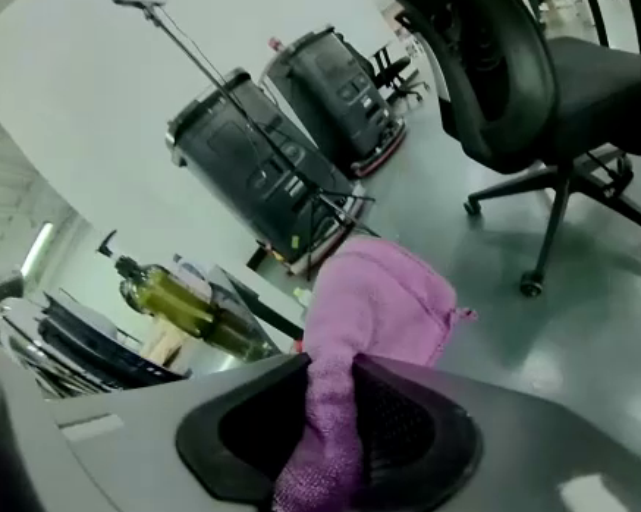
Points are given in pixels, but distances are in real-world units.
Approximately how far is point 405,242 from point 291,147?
28.79 inches

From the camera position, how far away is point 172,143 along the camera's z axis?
0.850 m

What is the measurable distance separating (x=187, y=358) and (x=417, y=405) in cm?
36.3

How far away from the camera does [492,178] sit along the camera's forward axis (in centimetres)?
77.0

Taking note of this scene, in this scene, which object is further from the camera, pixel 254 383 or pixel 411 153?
pixel 411 153

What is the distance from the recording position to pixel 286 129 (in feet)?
3.368

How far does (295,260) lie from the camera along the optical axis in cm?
122.4

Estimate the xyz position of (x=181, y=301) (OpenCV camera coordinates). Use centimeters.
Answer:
(-18.5, 6.1, 26.8)

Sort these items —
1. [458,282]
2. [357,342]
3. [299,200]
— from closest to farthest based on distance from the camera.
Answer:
1. [357,342]
2. [458,282]
3. [299,200]

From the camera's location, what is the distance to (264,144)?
99.2cm

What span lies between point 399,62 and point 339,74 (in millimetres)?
1320

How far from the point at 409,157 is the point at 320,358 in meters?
1.519

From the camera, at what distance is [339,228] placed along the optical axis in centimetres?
115.1

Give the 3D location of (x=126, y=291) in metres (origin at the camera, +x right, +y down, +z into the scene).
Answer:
(-0.249, 0.047, 0.236)

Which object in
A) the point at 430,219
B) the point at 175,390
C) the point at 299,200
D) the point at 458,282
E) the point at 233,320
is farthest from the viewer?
the point at 299,200

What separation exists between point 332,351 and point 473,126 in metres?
0.487

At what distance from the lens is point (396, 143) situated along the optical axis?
1473 mm

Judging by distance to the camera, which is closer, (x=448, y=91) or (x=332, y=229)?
(x=448, y=91)

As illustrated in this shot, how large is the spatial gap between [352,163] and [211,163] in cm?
98.6

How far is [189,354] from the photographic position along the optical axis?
0.311 metres

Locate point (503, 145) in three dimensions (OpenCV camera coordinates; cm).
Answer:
(32.1, -19.2, 29.3)

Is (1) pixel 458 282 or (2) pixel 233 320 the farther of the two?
(1) pixel 458 282

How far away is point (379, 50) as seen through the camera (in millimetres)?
1908
